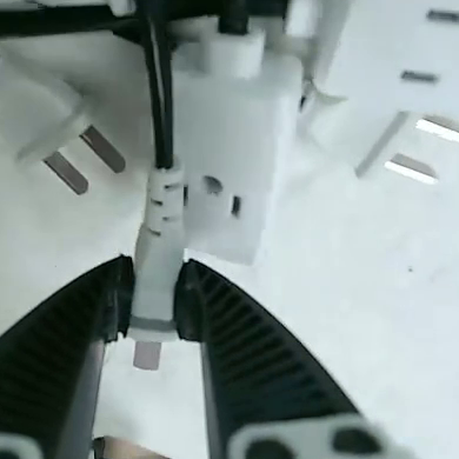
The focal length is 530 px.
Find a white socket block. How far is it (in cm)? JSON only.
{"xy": [238, 90], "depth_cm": 10.6}
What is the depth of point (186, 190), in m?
0.122
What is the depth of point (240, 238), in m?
0.126
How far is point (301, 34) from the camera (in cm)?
10.8
